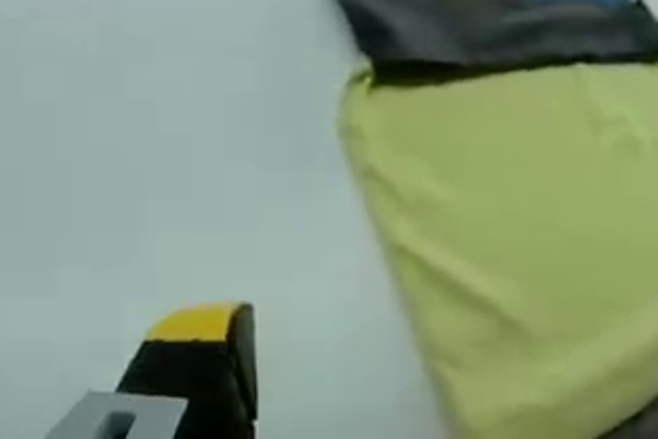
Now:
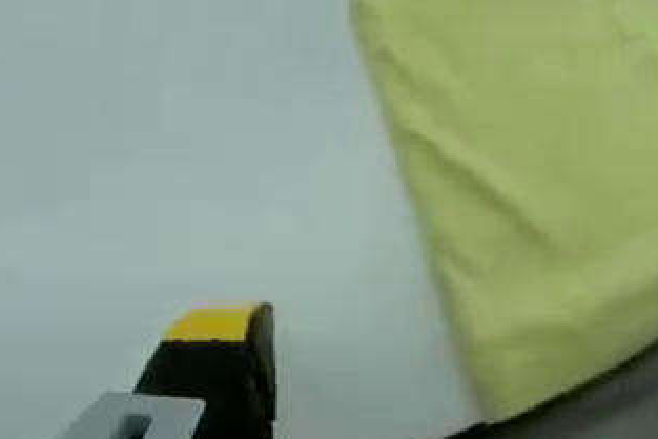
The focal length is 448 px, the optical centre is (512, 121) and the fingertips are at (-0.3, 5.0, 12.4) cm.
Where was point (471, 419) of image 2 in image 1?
out of view
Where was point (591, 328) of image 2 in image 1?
[576, 406]
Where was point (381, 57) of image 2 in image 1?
[368, 175]
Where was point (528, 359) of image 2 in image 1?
[518, 437]
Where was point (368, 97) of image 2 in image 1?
[361, 215]
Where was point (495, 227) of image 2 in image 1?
[479, 326]
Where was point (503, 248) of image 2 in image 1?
[488, 344]
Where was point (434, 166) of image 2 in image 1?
[423, 278]
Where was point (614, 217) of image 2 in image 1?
[593, 304]
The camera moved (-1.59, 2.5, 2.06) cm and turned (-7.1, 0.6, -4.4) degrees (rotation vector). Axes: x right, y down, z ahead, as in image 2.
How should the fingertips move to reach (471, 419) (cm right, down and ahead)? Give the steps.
Same point in image 1: out of view, so can't triangulate
Estimated depth ≈ 13.2 cm
Right of the camera ≈ -1.4 cm
Down from the camera ≈ 10.5 cm
Offset = (right, down, depth) − fingertips = (-1.4, 10.5, 13.2) − (-0.3, 5.0, 12.4) = (-1.1, 5.5, 0.8) cm
Would the fingertips close on that exact spot? no
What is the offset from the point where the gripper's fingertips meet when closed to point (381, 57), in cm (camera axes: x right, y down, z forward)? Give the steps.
Same point in image 1: (368, 175)
Lens distortion: too large to triangulate
Estimated depth ≈ 20.6 cm
Right of the camera ≈ -6.3 cm
Down from the camera ≈ -3.1 cm
Offset = (right, down, depth) − fingertips = (-6.3, -3.1, 20.6) − (-0.3, 5.0, 12.4) = (-6.0, -8.1, 8.2) cm
Would the fingertips close on that exact spot? no
